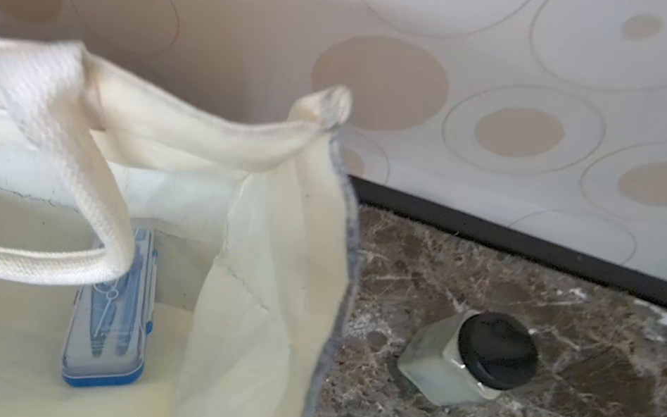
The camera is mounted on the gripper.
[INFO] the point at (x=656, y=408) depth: 0.475 m
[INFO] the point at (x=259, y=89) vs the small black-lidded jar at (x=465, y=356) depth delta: 0.085 m
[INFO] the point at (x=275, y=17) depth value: 0.350 m
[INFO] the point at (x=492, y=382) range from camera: 0.334 m
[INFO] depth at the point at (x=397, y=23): 0.343 m
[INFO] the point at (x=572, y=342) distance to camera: 0.476 m
